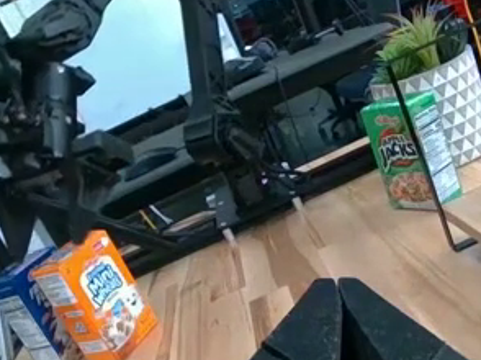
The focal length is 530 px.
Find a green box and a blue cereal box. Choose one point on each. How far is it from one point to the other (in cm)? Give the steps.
Green box: pixel (400, 161), depth ≈ 58.6 cm
Blue cereal box: pixel (13, 290), depth ≈ 54.7 cm
Difference in the image plane ≈ 42.9 cm
Depth difference = 58.6 - 54.7 = 3.9 cm
Straight-line distance = √(difference in the image plane² + depth difference²) = √(42.9² + 3.9²) = 43.1 cm
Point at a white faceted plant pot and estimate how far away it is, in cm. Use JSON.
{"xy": [454, 79], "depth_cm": 62.0}
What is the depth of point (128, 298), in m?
0.58
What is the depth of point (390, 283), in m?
0.48
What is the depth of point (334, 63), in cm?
110.5
